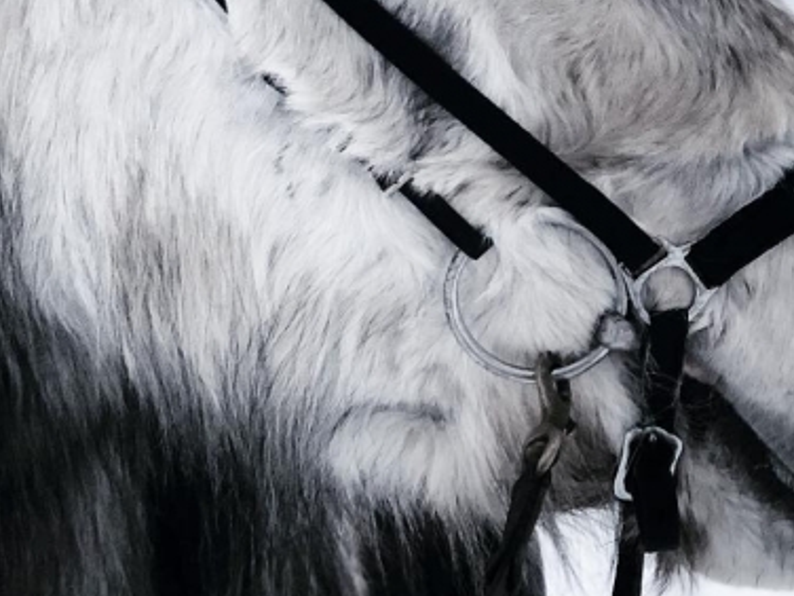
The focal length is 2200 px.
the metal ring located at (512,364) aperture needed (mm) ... 72
